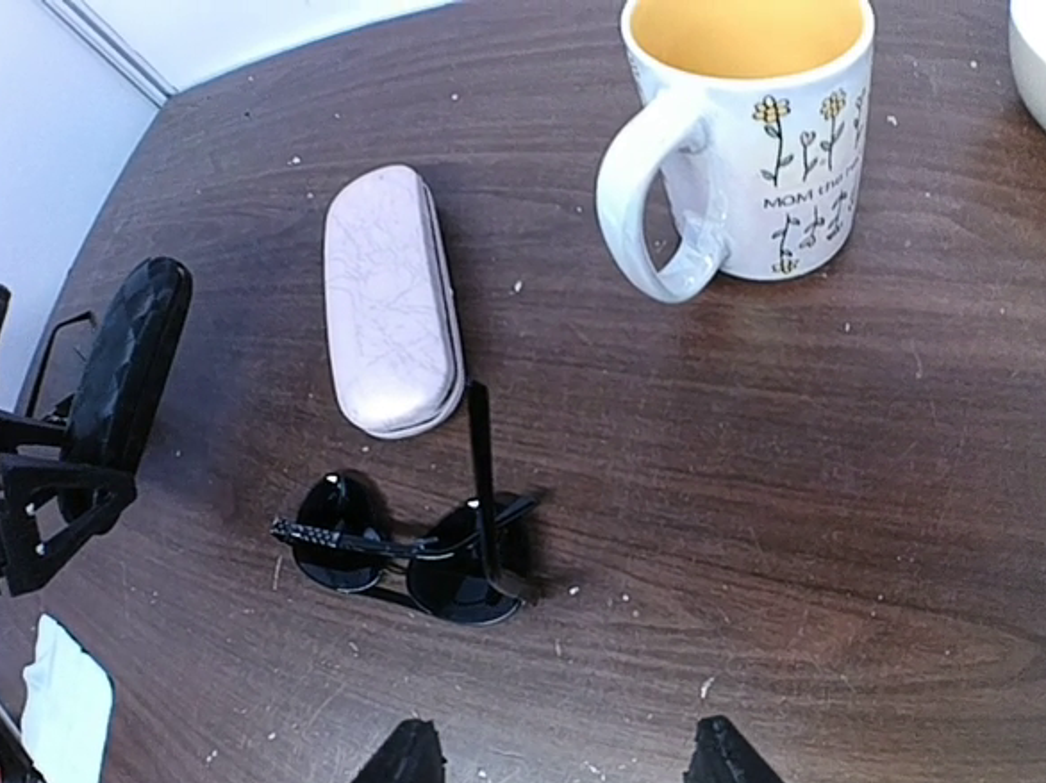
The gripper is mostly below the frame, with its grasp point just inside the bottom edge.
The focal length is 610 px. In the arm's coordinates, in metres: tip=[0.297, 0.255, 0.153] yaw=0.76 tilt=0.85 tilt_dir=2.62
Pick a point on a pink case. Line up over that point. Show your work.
Pink case: pixel (391, 316)
Spot straight below the gripper: (677, 692)
Error right in the picture ~ -0.112 m
Error up in the picture ~ 0.166 m
Picture right, in the arm's axes = (cos(yaw), sin(yaw)) = (cos(0.76), sin(0.76)) = (0.725, 0.689)
Picture up, in the arm's axes = (-sin(yaw), cos(yaw)) = (-0.689, 0.725)
Move = error right * picture right + error up * picture up = -0.112 * (0.725, 0.689) + 0.166 * (-0.689, 0.725) = (-0.196, 0.043) m
Target = tip + move = (0.297, 0.255) + (-0.196, 0.043) = (0.101, 0.298) m
Length of the move = sqrt((-0.196)**2 + 0.043**2) = 0.201 m
Lined up already (within 0.02 m)? 0.201 >= 0.02, so no
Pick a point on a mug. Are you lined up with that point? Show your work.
Mug: pixel (752, 88)
Spot straight below the gripper: (677, 692)
Error right in the picture ~ 0.057 m
Error up in the picture ~ 0.163 m
Picture right, in the arm's axes = (cos(yaw), sin(yaw)) = (cos(0.76), sin(0.76)) = (0.725, 0.689)
Picture up, in the arm's axes = (-sin(yaw), cos(yaw)) = (-0.689, 0.725)
Move = error right * picture right + error up * picture up = 0.057 * (0.725, 0.689) + 0.163 * (-0.689, 0.725) = (-0.071, 0.157) m
Target = tip + move = (0.297, 0.255) + (-0.071, 0.157) = (0.226, 0.412) m
Length of the move = sqrt((-0.071)**2 + 0.157**2) = 0.172 m
Lined up (within 0.02 m)? 0.172 >= 0.02, so no
